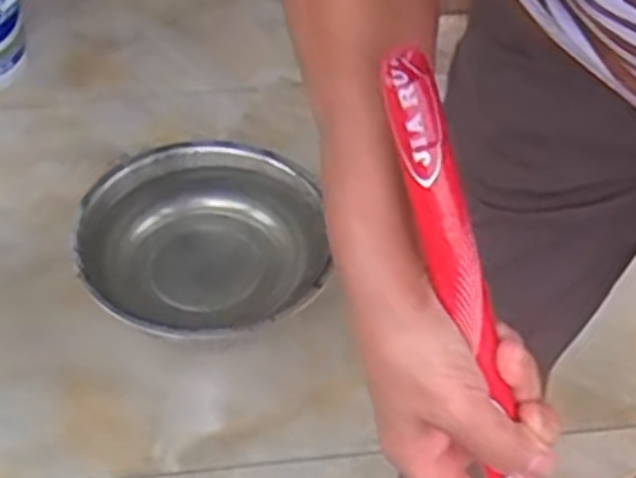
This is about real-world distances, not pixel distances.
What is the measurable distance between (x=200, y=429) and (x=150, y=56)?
2.520ft

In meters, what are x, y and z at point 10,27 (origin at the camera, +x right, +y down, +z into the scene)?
(-0.521, -0.359, 1.411)

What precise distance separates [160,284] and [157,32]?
0.599m

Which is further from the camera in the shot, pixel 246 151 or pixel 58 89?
pixel 58 89

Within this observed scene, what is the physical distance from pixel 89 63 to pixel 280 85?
0.350 m

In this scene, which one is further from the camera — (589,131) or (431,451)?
(589,131)

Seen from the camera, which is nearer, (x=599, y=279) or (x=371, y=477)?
(x=599, y=279)

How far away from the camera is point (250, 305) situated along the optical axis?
1.150 meters

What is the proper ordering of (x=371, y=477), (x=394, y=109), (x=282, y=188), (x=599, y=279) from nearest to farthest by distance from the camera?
(x=394, y=109)
(x=599, y=279)
(x=371, y=477)
(x=282, y=188)

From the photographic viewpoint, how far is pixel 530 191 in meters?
0.571

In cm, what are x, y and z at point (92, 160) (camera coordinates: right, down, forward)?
(-36.8, -13.0, 137.6)

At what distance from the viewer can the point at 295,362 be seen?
1116 millimetres

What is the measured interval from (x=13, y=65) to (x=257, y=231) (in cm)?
57.0

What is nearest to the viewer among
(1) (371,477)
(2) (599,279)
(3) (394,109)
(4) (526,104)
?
(3) (394,109)

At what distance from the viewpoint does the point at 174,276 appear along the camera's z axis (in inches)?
48.79

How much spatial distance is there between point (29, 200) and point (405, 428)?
1.064 meters

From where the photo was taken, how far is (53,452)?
103.1cm

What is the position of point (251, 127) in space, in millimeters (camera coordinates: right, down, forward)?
(-112, -188, 1444)

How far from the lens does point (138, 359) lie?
44.24 inches

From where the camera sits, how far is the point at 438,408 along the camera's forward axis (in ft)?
1.216

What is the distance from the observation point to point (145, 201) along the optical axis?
1221mm

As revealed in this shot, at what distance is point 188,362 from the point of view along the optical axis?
1.114 m

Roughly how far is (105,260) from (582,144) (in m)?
0.753
